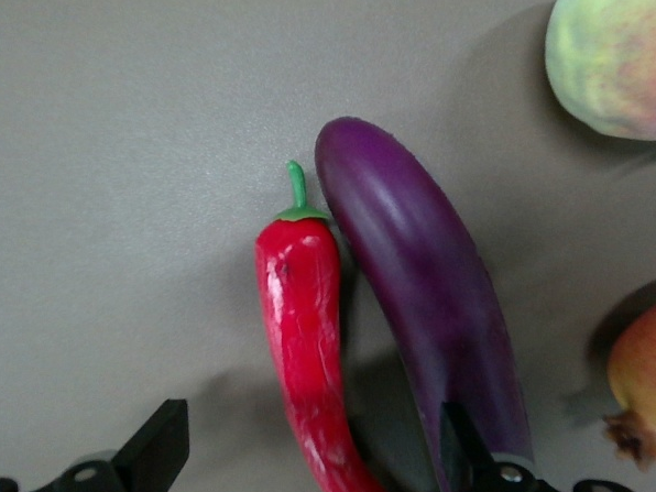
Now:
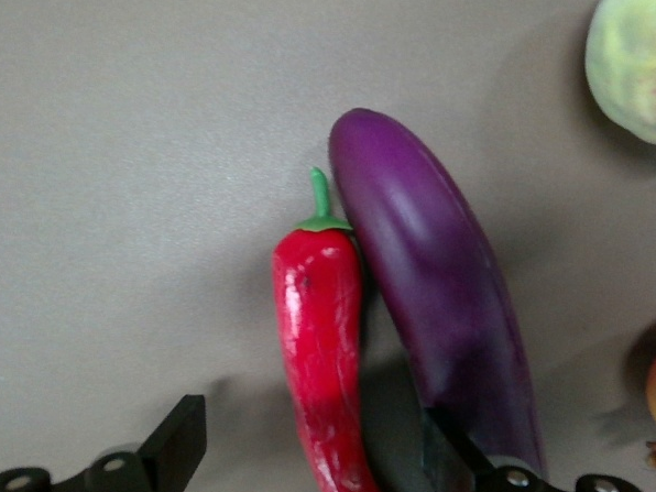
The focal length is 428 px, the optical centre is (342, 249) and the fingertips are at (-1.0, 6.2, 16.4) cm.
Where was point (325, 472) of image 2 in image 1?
[311, 448]
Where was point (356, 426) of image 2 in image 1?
[339, 405]
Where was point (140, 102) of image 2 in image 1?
[121, 102]
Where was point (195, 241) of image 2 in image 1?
[177, 234]
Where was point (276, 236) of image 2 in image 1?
[255, 227]
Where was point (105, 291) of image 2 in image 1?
[92, 282]
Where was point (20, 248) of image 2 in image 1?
[10, 242]
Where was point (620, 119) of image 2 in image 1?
[576, 112]
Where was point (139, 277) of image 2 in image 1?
[124, 270]
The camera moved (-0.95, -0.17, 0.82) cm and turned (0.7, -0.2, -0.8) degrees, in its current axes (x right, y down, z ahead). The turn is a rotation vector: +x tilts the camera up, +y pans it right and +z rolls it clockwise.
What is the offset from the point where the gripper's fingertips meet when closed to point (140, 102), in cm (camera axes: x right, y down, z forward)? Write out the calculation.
Match in image 1: (121, 102)
Lens distortion: small
Without the rotation = (121, 102) rotated by (-0.7, 0.2, 0.8) degrees = (126, 105)
Parallax in x = 126 - 140 = -14 px
Pixels from centre = 126 - 342 = -216 px
Depth = (focal length * move right - pixels from centre * move ahead) / parallax = (428 * (-0.95) - (-216) * 0.82) / (-14) = (-406.6 - (-177.12)) / (-14) = -229.48 / (-14) = 16.4 cm
Right of the camera = (x - centre x) * depth / focal length = (140 - 342) * 16.4 / 428 = -7.7 cm
Down from the camera = (y - centre y) * depth / focal length = (102 - 249) * 16.4 / 428 = -5.6 cm
From the fingertips = (right, down, depth) - fingertips = (-7.7, -5.6, 16.4) - (-1.0, 6.2, 16.4) = (-6.7, -11.8, 0.0) cm
If I closed now, would that point be between the fingertips? no
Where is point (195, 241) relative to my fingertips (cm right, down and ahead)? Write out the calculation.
Match in image 1: (177, 234)
Lens distortion: small
Without the rotation = (177, 234) rotated by (-0.7, 0.2, 0.8) degrees = (179, 237)
Parallax in x = 179 - 195 = -16 px
Pixels from centre = 179 - 342 = -163 px
Depth = (focal length * move right - pixels from centre * move ahead) / parallax = (428 * (-0.95) - (-163) * 0.82) / (-16) = (-406.6 - (-133.66)) / (-16) = -272.94 / (-16) = 17.1 cm
Right of the camera = (x - centre x) * depth / focal length = (195 - 342) * 17.1 / 428 = -5.9 cm
Down from the camera = (y - centre y) * depth / focal length = (241 - 249) * 17.1 / 428 = -0.3 cm
From the fingertips = (right, down, depth) - fingertips = (-5.9, -0.3, 17.1) - (-1.0, 6.2, 16.4) = (-4.9, -6.5, 0.7) cm
If I closed now, would that point be between the fingertips? no
